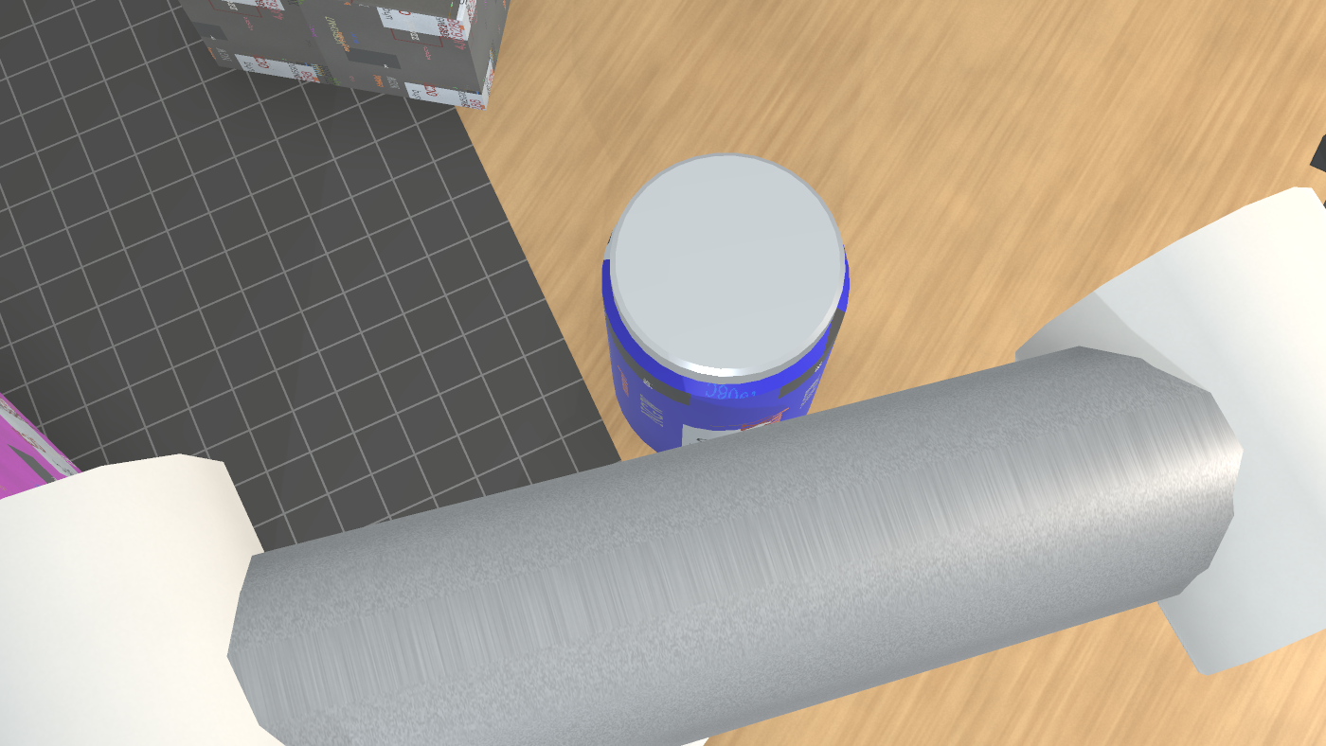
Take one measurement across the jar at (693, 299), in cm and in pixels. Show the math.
Actual span: about 8.7 cm
Edge pixels: (606, 321), (847, 261)
Apparent span = sqrt((847 - 606)^2 + (321 - 261)^2) = 248 px
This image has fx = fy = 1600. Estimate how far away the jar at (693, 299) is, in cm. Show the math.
Depth = focal length * actual span / apparent span = 1600 * 8.7 / 248 = 56.1 cm
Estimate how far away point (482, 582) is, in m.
0.291
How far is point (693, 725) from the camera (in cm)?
30.7
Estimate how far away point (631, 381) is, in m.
0.598
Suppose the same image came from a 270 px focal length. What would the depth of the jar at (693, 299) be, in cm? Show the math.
Depth = focal length * actual span / apparent span = 270 * 8.7 / 248 = 9.5 cm
